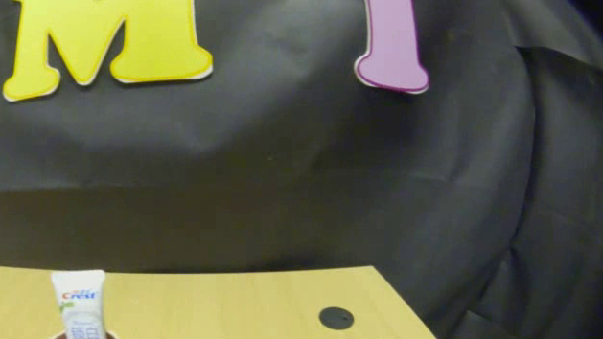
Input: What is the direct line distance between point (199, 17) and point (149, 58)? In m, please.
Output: about 0.110 meters
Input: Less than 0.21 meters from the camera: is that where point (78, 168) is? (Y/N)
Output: N
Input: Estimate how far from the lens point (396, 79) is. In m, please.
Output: about 0.507 meters
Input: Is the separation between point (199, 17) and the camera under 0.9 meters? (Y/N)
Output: Y
